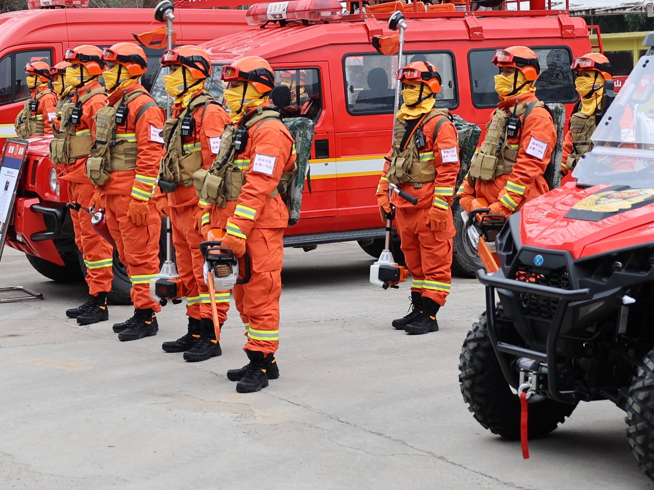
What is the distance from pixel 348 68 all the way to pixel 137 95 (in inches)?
116

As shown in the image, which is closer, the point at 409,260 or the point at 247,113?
the point at 247,113

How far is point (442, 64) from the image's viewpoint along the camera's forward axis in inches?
531

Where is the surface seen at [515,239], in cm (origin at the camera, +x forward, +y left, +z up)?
(717, -95, 3)

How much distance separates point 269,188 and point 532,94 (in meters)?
2.98

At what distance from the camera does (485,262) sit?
11.6 metres

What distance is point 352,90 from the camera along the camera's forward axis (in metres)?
13.1

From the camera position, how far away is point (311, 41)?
1286 centimetres

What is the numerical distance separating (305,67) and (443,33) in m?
1.49

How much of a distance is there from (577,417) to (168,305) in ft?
16.5

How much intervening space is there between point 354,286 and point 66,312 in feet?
9.22

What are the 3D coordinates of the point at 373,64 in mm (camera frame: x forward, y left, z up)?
(13225, -427, 1672)

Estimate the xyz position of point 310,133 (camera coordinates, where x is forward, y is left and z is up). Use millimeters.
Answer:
(9701, 109, 758)

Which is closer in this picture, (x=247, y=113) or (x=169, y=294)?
(x=247, y=113)

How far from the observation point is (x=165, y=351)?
10.3 m

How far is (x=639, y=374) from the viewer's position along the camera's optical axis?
6.55 m

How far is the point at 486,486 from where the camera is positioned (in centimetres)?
686

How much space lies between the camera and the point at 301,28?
13.4 m

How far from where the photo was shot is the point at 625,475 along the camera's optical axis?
7061mm

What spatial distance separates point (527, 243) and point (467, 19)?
7.10m
